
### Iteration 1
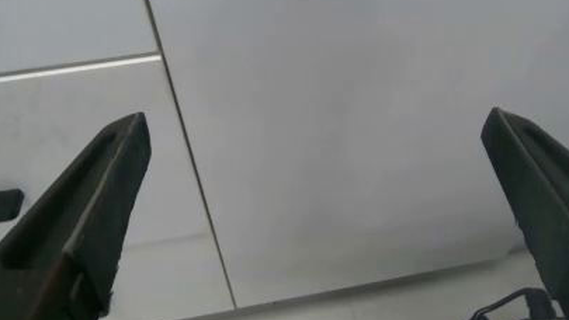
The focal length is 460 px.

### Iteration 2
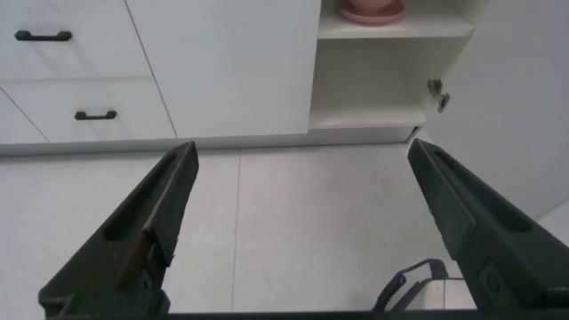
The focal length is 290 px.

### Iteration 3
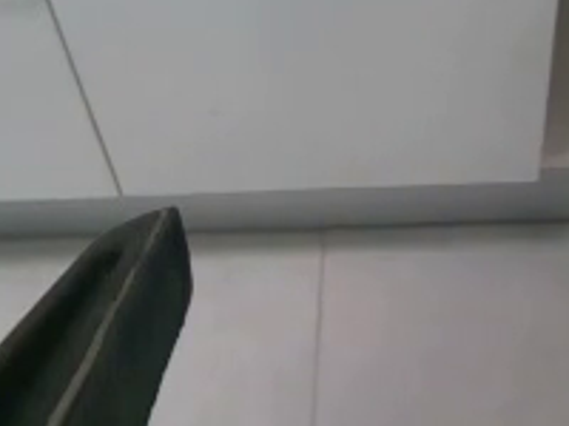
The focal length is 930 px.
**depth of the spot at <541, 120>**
82.0 centimetres

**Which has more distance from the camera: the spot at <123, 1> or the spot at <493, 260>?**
the spot at <493, 260>

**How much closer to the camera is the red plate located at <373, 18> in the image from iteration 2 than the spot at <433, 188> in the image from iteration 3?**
26.8 centimetres

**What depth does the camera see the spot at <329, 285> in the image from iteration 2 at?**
71.9 centimetres

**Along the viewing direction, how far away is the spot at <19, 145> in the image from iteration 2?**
90.4 centimetres

